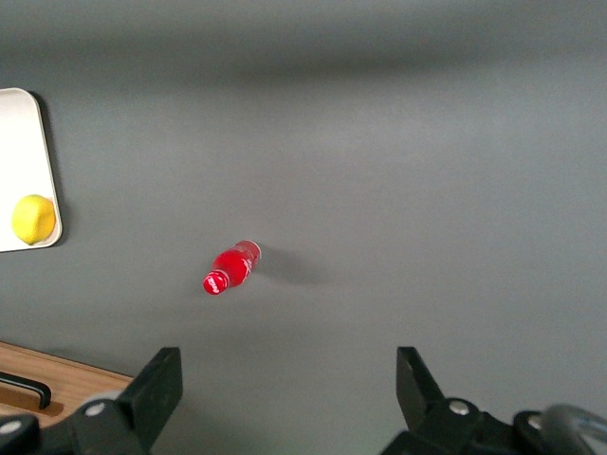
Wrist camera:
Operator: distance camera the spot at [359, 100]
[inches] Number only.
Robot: 23.4
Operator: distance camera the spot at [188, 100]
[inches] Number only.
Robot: 23.7
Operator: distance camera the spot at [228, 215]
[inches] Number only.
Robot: 24.7
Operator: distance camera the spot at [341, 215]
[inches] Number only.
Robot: 24.5
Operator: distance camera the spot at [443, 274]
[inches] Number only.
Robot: 24.8
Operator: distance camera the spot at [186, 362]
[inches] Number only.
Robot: 26.9
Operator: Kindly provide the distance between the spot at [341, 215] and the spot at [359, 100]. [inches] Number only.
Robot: 7.3
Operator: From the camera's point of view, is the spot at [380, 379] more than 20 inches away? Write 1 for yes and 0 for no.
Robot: 1
